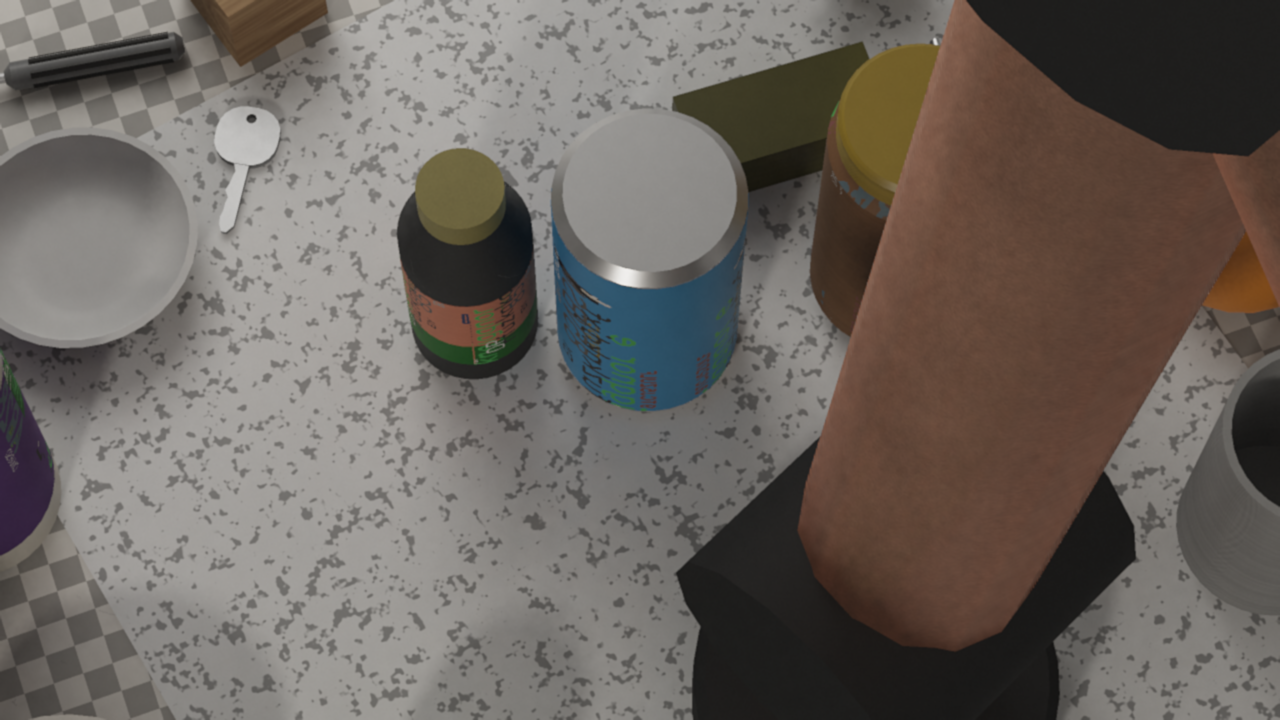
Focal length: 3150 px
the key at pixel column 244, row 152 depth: 118.3 cm
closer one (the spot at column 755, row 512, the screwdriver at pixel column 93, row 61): the spot at column 755, row 512
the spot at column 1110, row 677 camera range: 111.1 cm
